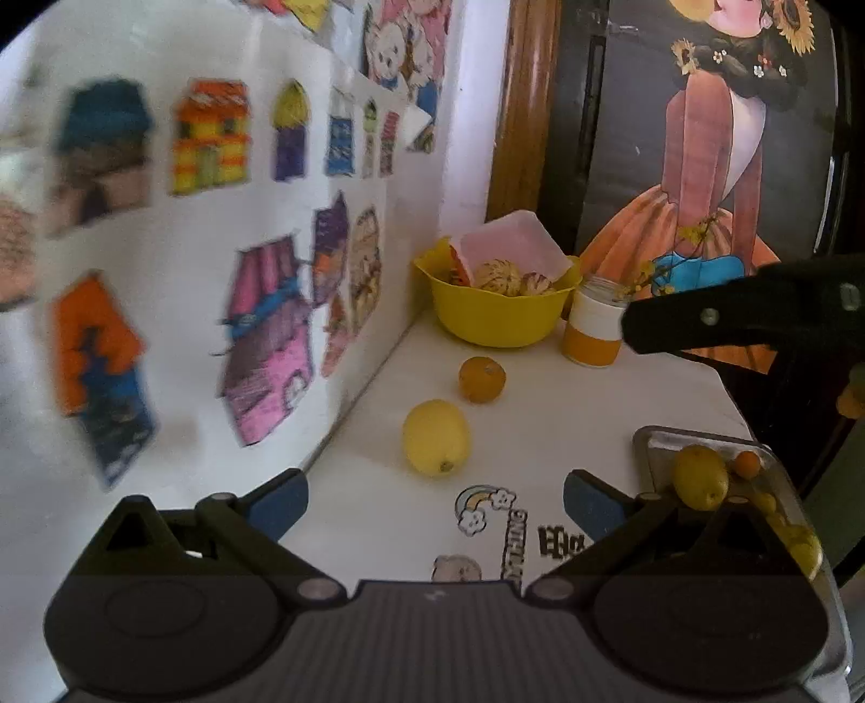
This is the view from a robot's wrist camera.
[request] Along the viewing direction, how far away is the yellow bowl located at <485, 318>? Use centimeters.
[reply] 45.1 centimeters
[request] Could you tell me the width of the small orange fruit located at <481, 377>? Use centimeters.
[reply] 4.8 centimeters
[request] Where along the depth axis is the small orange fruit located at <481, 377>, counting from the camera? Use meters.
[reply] 0.391 meters
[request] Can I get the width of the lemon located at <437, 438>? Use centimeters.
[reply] 5.1 centimeters
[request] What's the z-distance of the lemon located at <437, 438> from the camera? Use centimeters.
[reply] 28.8 centimeters
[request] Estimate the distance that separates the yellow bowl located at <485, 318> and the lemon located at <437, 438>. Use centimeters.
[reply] 20.4 centimeters
